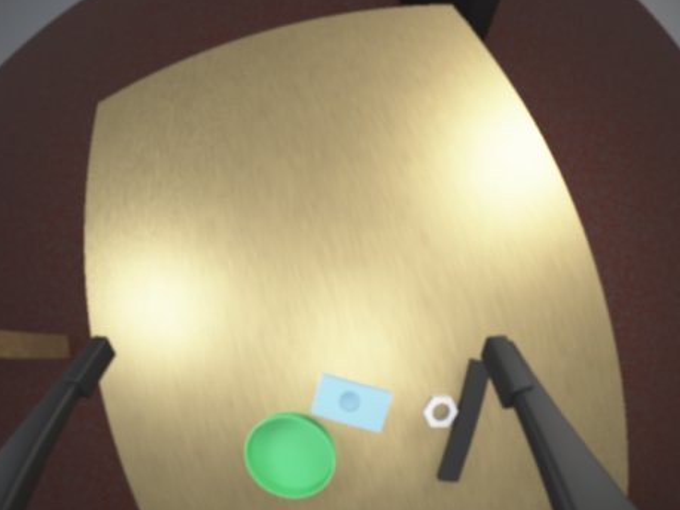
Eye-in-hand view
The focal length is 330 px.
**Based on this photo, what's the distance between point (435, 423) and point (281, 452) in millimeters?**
Approximately 171 millimeters

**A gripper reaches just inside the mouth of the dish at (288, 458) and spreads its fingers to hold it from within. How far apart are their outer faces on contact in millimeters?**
Approximately 93 millimeters

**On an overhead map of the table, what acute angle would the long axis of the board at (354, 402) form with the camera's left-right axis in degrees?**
Approximately 16°

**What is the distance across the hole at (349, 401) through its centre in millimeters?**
Approximately 22 millimeters

